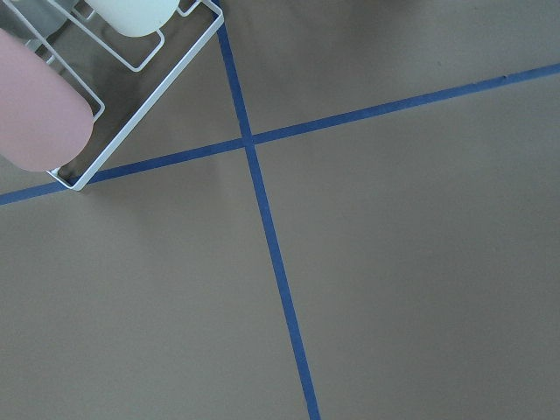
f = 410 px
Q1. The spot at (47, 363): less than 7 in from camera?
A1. No.

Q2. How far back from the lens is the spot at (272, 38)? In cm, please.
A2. 41.1

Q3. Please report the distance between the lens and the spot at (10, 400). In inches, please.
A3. 14.8

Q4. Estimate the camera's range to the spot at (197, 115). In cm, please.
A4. 40.3

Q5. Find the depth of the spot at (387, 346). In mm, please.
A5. 384

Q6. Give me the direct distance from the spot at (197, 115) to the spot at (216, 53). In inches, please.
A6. 2.6

